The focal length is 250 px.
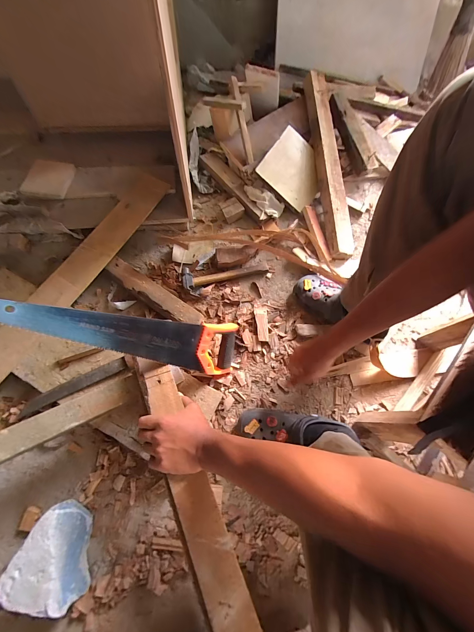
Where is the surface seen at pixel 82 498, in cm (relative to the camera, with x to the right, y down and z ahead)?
(-31.0, 36.8, 49.9)

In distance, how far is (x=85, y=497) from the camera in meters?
0.501

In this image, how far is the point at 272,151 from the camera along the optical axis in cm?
78.0

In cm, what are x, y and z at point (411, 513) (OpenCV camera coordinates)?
(11.1, 12.6, 15.8)

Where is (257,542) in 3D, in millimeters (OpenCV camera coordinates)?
(40, 446, 489)

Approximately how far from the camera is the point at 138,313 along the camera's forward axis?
66.0 centimetres

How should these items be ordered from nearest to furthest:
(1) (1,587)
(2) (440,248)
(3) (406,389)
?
(2) (440,248) < (1) (1,587) < (3) (406,389)

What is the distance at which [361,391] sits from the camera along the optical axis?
2.016 ft

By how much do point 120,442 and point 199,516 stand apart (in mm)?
239

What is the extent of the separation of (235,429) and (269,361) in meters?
0.180

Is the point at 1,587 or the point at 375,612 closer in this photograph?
the point at 375,612

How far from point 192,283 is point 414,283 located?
496mm

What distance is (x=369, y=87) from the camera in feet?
3.122

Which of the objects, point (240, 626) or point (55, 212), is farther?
point (55, 212)

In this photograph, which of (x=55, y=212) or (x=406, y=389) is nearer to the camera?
(x=406, y=389)

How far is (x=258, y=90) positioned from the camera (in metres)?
0.778

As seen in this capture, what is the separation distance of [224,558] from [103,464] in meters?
0.300

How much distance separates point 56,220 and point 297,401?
2.673 feet

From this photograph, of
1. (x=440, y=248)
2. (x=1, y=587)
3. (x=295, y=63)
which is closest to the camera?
(x=440, y=248)

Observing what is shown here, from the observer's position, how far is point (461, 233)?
29.1 centimetres

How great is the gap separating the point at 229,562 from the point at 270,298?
0.542 metres

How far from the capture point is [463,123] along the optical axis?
0.303m

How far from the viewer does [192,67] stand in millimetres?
971
